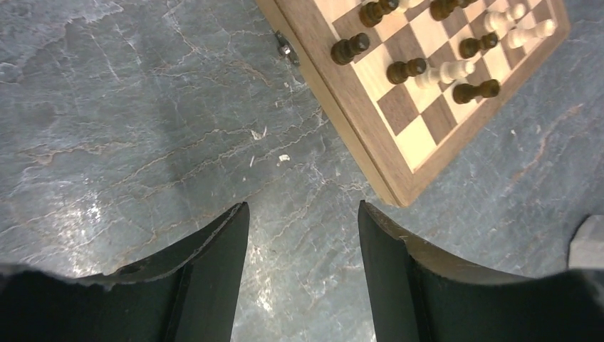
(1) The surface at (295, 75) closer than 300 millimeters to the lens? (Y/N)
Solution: Y
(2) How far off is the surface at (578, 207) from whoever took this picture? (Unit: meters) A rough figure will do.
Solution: 0.40 meters
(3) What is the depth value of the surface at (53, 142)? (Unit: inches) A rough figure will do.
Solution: 6 inches
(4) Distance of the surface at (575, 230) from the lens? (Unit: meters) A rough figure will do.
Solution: 0.40 meters
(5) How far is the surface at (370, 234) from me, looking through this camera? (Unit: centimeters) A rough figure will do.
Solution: 12 centimeters
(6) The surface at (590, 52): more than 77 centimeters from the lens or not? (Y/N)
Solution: N
